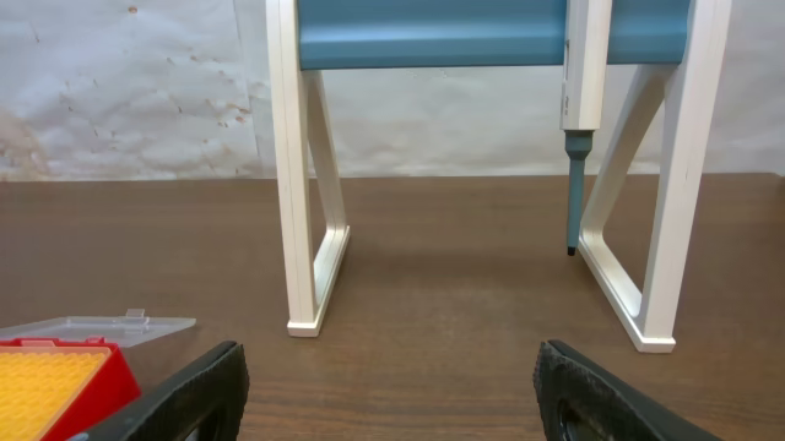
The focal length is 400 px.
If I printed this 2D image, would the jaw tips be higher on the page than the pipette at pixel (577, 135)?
No.
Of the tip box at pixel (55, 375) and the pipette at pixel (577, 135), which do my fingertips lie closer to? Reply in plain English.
The pipette.
